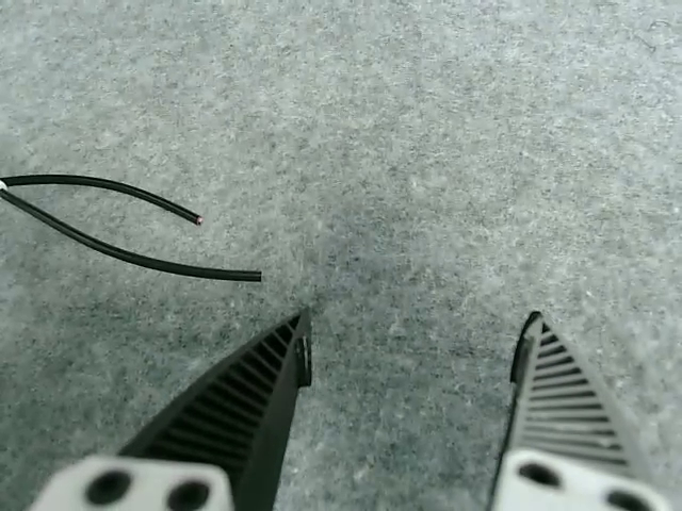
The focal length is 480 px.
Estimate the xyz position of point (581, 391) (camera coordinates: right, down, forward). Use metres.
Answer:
(0.047, 0.026, 0.094)

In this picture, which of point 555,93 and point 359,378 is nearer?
point 359,378

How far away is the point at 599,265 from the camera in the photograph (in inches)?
8.67

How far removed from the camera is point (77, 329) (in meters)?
0.206

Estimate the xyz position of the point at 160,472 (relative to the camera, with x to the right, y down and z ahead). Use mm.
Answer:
(-27, 33, 73)

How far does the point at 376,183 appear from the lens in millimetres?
240

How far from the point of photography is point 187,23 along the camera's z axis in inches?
11.56

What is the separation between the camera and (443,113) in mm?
262

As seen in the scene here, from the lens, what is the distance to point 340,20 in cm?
29.5

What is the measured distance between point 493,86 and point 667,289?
0.450ft

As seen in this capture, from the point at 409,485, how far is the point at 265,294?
0.096m

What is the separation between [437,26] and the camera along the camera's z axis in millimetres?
293

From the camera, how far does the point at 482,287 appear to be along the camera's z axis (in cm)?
21.5

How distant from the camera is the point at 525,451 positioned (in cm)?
7.6

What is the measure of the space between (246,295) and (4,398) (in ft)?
0.339

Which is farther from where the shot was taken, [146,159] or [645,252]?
[146,159]

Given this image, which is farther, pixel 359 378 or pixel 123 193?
pixel 123 193

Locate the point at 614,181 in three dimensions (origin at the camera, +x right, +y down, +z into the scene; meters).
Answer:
(0.137, -0.038, 0.242)

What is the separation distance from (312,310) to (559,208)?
0.426 ft

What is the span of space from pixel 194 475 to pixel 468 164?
0.210 metres

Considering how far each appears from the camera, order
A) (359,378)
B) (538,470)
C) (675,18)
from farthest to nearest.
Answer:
1. (675,18)
2. (359,378)
3. (538,470)

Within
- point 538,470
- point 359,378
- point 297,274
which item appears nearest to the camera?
point 538,470

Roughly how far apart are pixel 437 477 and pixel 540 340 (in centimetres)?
9.4
